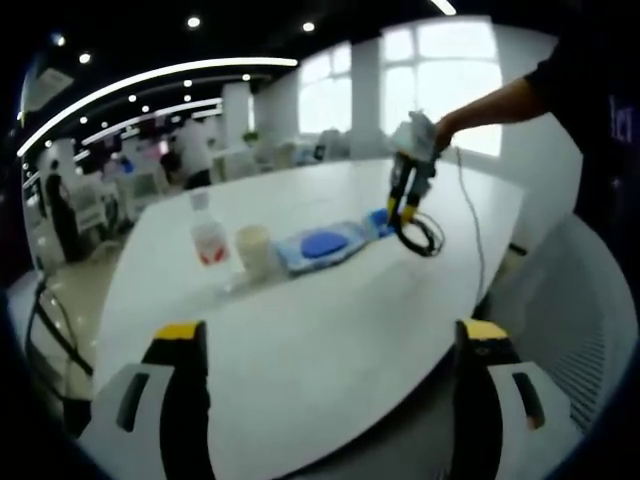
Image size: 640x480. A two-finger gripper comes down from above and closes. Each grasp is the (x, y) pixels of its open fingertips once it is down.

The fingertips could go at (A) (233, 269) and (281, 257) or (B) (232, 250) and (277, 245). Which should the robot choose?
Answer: B

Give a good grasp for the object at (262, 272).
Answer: [[232, 252], [276, 243]]

